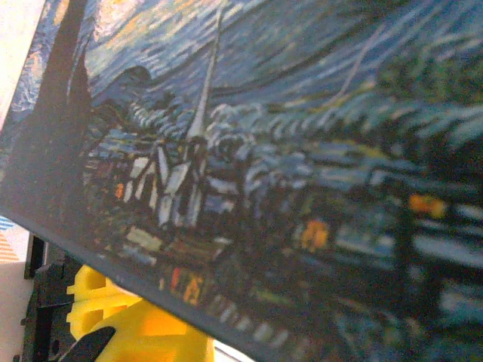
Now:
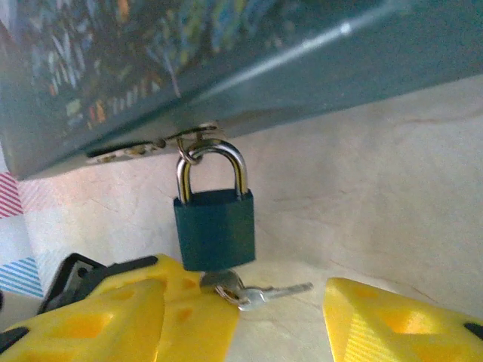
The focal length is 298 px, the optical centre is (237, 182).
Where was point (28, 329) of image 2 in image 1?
on the gripper
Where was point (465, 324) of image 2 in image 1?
on the gripper
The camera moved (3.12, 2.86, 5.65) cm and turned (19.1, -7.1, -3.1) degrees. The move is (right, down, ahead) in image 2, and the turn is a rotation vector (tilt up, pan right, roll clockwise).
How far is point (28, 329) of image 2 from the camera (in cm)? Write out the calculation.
Match in image 1: it moves with the camera, so can't triangulate
Estimated depth ≈ 6.3 cm
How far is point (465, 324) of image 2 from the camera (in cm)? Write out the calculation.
Match in image 1: it moves with the camera, so can't triangulate
Estimated depth ≈ 6.2 cm
